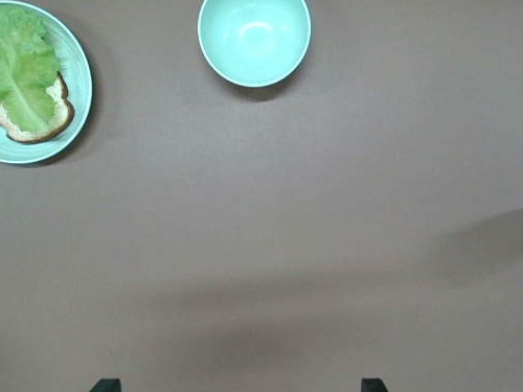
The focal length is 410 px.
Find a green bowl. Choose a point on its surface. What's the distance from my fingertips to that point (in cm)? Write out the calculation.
Where the fingertips would meet: pixel (242, 387), depth ≈ 16.4 cm
Green bowl: pixel (254, 25), depth ≈ 52.5 cm
Ahead = object depth - fingertip depth = 52.5 - 16.4 = 36.1 cm
Right of the fingertips ≈ -0.7 cm
Down from the fingertips ≈ -33.4 cm
Distance = sqrt(ahead^2 + right^2 + down^2) = sqrt(36.1^2 + (-0.7)^2 + (-33.4)^2) = 49.2 cm
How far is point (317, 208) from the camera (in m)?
0.563
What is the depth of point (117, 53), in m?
0.534
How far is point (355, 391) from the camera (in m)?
0.594
